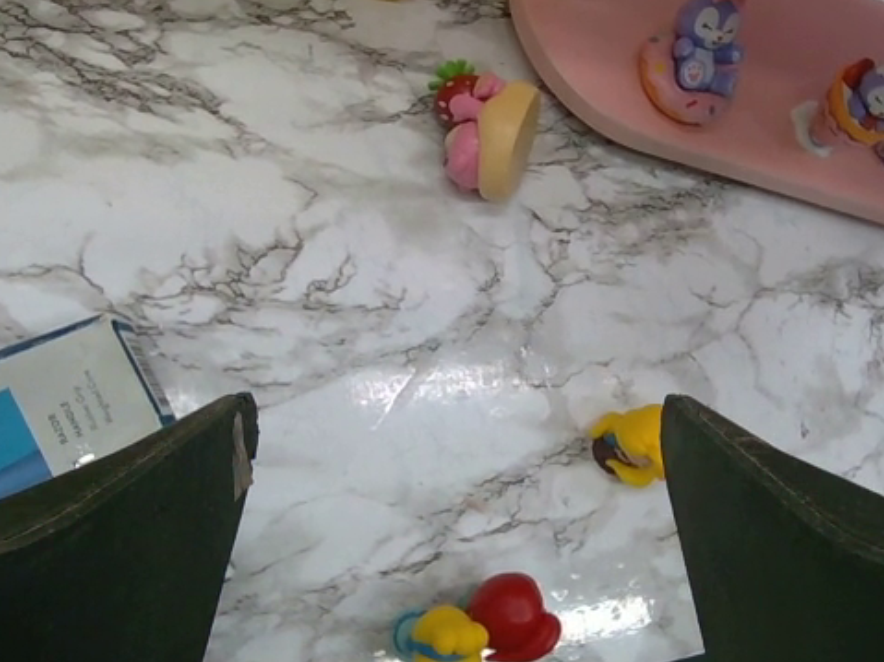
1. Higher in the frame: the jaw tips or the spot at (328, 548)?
the jaw tips
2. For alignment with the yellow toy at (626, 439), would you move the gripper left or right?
right
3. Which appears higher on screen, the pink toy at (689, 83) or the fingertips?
the pink toy at (689, 83)
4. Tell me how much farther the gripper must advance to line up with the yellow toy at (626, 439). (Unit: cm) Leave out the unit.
9.8
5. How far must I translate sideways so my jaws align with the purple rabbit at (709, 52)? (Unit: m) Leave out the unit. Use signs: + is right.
+0.133
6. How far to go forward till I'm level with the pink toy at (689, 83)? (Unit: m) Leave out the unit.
0.275
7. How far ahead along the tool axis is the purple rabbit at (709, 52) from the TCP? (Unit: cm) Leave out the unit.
29.8
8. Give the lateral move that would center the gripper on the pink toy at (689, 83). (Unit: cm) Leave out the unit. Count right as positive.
+11.8
